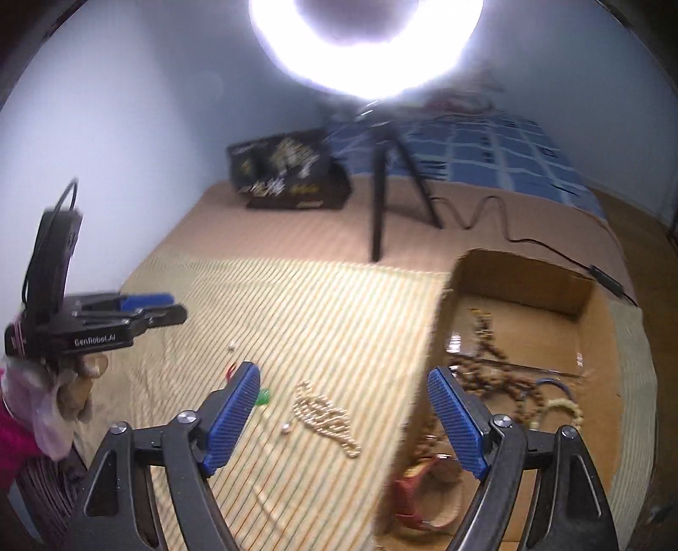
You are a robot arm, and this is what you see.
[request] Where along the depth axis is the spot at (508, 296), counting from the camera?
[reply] Approximately 24.5 cm.
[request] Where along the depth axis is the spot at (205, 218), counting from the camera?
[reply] Approximately 55.4 cm.
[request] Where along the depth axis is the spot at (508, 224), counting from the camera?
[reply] Approximately 34.2 cm.
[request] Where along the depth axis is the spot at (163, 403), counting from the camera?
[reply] Approximately 25.6 cm.
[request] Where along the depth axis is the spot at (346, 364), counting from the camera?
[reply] Approximately 25.4 cm.
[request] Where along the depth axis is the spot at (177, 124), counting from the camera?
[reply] Approximately 47.5 cm.
